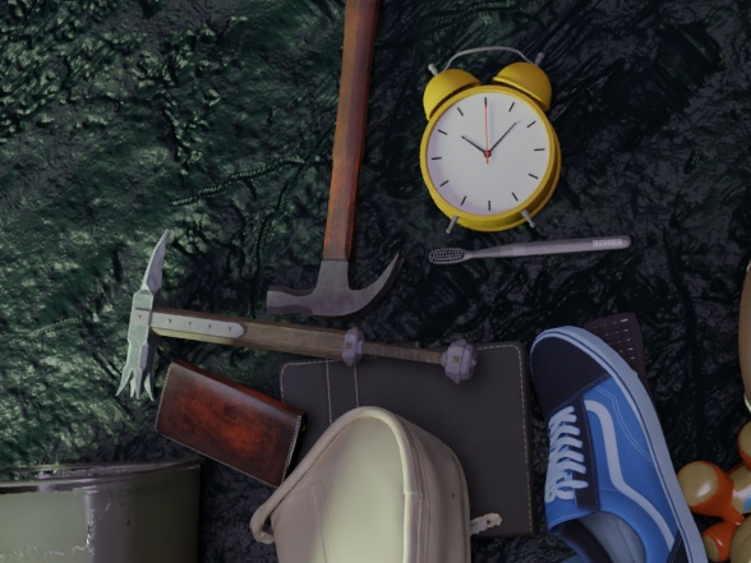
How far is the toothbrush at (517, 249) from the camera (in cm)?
96.7
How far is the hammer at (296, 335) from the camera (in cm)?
96.2
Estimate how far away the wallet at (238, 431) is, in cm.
96.7
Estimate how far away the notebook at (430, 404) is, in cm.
97.0
